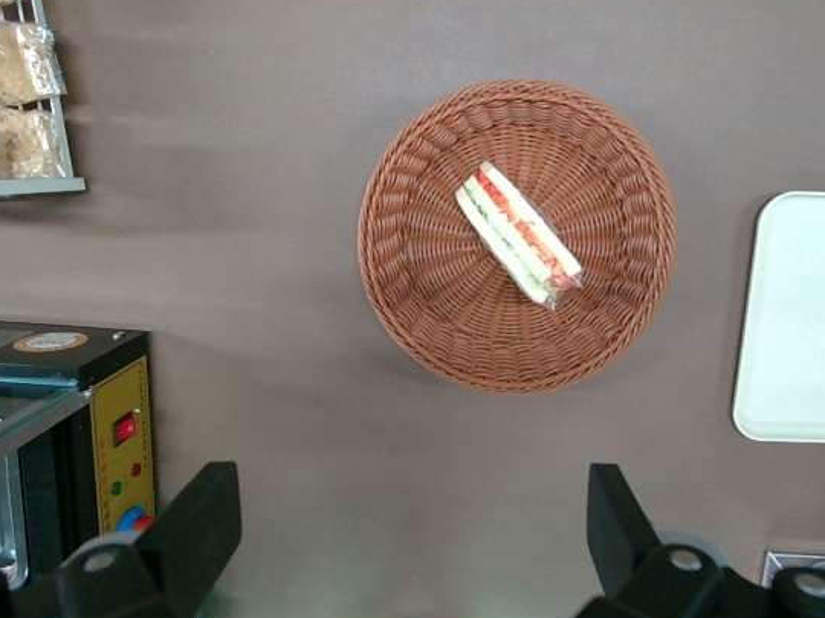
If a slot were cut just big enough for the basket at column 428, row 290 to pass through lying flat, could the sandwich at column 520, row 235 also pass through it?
yes
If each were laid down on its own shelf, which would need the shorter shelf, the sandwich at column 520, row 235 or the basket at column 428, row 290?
the sandwich
